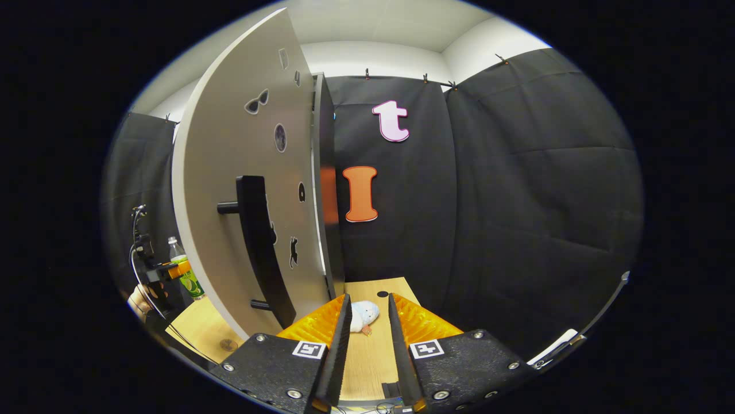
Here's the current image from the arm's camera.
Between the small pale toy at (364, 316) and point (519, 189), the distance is 0.263m.
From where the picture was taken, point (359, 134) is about 0.258m away.
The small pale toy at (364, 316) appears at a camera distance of 0.179m.
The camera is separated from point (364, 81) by 0.243m.
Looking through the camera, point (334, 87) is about 0.240m away.
